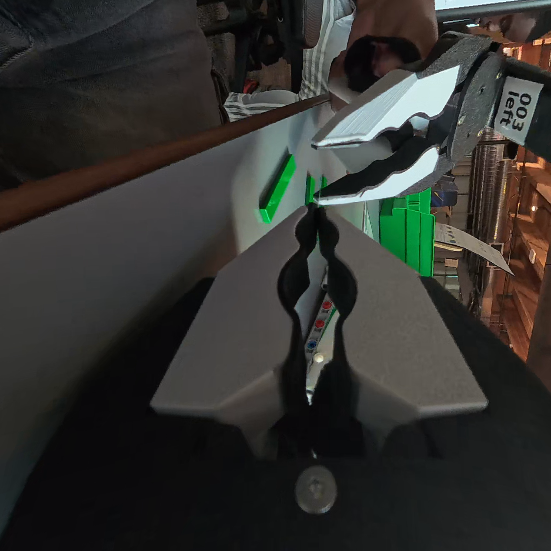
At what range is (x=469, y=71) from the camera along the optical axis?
185mm

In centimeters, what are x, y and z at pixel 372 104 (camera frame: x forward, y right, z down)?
(16.1, 4.9, -8.5)

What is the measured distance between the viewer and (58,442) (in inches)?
2.66

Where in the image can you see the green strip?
[311, 192]

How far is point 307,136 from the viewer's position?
0.701 ft

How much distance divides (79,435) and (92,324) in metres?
0.02

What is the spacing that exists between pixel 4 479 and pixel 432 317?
0.283ft

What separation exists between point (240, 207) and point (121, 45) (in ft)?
0.71

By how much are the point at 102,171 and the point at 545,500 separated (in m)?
0.11

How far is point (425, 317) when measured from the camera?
8.0 centimetres

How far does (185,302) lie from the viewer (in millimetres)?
93

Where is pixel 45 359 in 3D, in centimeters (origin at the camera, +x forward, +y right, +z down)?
(7.4, -4.2, 1.5)

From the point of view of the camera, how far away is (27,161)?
0.934 ft

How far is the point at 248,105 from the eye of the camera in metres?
1.16

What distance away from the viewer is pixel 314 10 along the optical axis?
1.164ft
